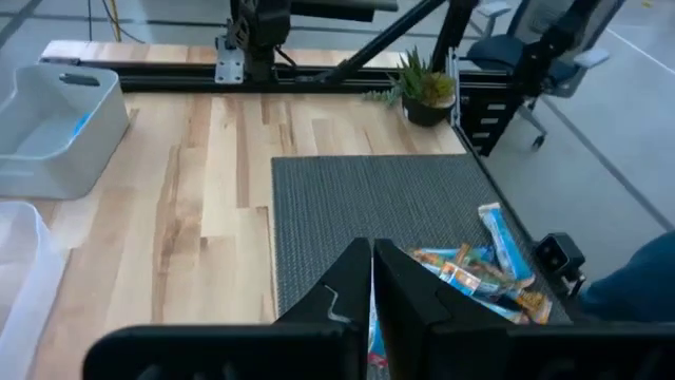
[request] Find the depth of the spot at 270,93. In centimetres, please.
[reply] That's 66.2 cm.
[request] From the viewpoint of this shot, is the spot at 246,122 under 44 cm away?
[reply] no
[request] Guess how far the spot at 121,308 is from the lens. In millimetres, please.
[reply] It's 365 mm away.
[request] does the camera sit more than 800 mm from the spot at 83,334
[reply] no
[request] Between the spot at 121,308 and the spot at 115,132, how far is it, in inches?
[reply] Close to 10.8 in.
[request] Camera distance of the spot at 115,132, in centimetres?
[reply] About 50.5 cm from the camera.
